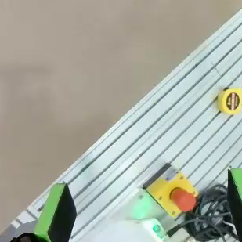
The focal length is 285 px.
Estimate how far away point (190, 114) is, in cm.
60.0
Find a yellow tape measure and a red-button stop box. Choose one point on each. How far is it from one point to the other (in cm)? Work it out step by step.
Yellow tape measure: pixel (230, 101), depth: about 61.4 cm
Red-button stop box: pixel (172, 194), depth: about 52.5 cm
Difference across the image: about 22.4 cm
Depth difference = 61.4 - 52.5 = 8.9 cm
Total distance = sqrt(difference across the image^2 + depth difference^2) = sqrt(22.4^2 + 8.9^2) = 24.1 cm
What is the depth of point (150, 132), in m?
0.568
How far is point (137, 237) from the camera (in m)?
0.498
